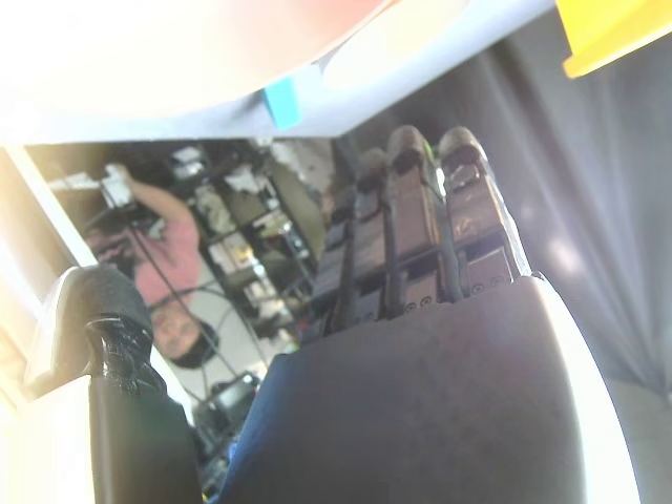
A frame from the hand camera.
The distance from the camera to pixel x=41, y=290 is 37 centimetres.
